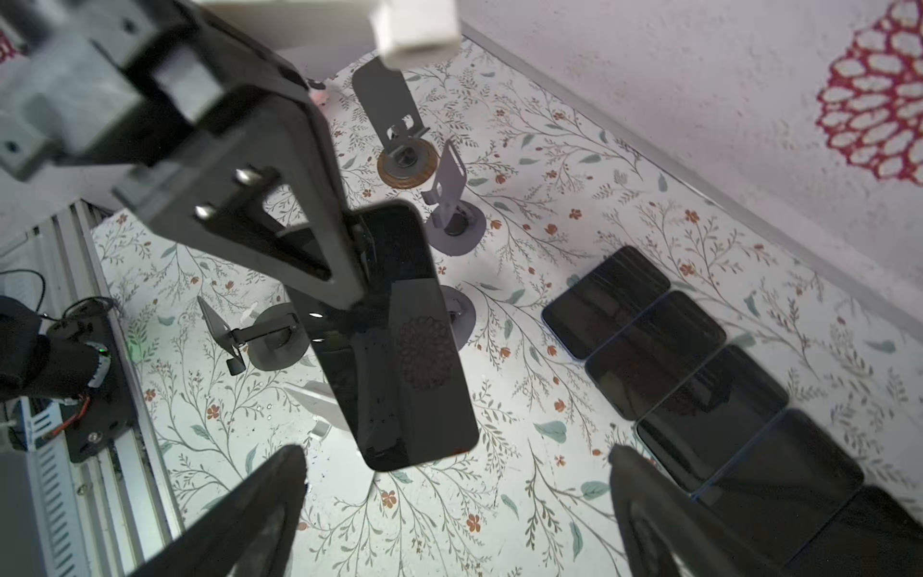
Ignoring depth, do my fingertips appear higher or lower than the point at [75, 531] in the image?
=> higher
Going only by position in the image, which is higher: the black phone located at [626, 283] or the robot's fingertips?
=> the black phone located at [626, 283]
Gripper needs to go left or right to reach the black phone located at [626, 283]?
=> right
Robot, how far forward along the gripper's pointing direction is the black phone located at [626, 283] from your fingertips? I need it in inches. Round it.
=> 11
